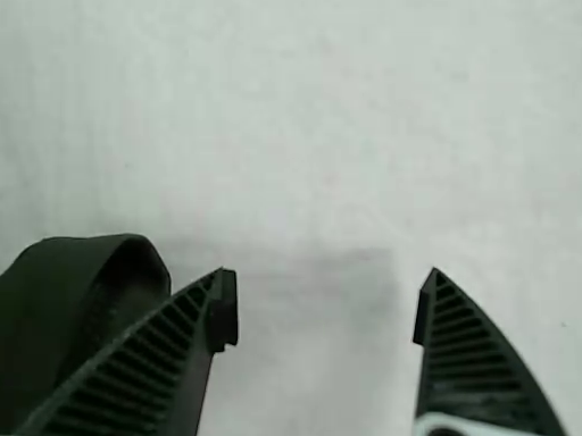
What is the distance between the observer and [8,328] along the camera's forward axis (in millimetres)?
111

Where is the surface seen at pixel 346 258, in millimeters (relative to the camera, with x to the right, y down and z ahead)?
(15, 11, 142)

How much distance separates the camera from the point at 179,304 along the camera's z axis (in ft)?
0.361

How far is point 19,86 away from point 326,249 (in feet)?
0.348

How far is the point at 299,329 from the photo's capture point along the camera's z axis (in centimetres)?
14.2

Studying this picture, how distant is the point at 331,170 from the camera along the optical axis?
0.143m

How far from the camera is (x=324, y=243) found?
143 mm

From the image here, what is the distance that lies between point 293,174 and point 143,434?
0.083 metres

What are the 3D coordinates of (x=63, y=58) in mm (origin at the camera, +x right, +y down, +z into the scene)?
(-69, -49, 153)

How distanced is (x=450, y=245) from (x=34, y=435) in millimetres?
106

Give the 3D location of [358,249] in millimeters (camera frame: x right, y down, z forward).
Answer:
(18, 9, 141)

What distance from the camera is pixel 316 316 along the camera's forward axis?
14.2 centimetres

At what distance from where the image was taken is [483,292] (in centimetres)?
13.8

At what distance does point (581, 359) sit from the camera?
13.5 centimetres

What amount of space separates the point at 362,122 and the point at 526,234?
0.052 meters

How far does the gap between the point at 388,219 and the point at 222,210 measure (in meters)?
0.046

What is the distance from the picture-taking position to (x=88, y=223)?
150 millimetres

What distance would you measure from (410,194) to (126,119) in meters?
0.085
